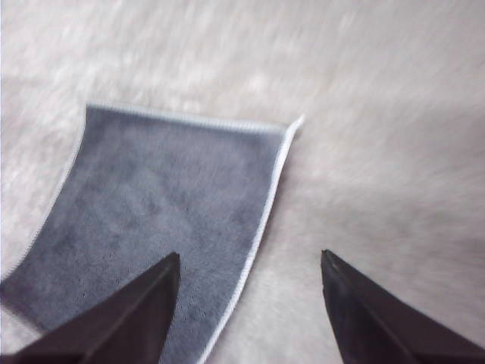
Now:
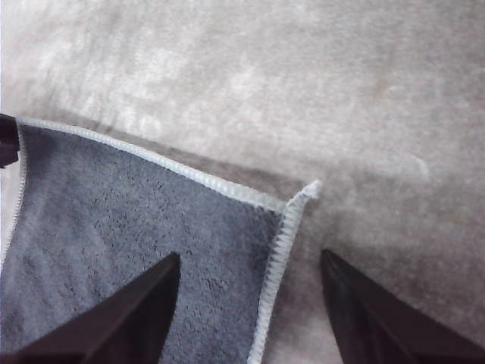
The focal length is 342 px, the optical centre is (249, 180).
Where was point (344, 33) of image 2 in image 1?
[313, 57]
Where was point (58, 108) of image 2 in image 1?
[110, 100]
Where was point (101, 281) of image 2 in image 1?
[155, 198]
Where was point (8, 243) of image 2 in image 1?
[57, 193]
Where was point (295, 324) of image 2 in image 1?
[288, 189]
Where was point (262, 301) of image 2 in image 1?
[270, 182]
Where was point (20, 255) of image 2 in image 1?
[72, 198]
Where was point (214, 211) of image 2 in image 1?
[240, 145]
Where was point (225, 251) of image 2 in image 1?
[247, 163]
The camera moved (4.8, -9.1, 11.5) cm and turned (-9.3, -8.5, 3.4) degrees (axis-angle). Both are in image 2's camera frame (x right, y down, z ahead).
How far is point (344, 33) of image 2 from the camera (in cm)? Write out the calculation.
In image 1: (313, 57)
Lens distortion: small
Corrected for the turn = (313, 57) rotated by (9.3, 8.5, -3.4) degrees = (365, -23)
Parallax in y = -23 - 33 = -56 px
Pixels from centre = -23 - 180 = -203 px
Depth = (focal length × move down - pixels from centre × move ahead) / parallax = (342 × (-9.1) - (-203) × 11.5) / (-56) = (-3112.2 - (-2334.5)) / (-56) = -777.7 / (-56) = 13.9 cm
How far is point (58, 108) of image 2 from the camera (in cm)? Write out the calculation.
In image 1: (110, 100)
Lens distortion: small
Corrected for the turn = (110, 100) rotated by (9.3, 8.5, -3.4) degrees = (155, 51)
Parallax in x = 155 - 58 = 97 px
Pixels from centre = 155 - 249 = -94 px
Depth = (focal length × move right - pixels from centre × move ahead) / parallax = (342 × 4.8 - (-94) × 11.5) / 97 = (1641.6 - (-1081)) / 97 = 2722.6 / 97 = 28.1 cm
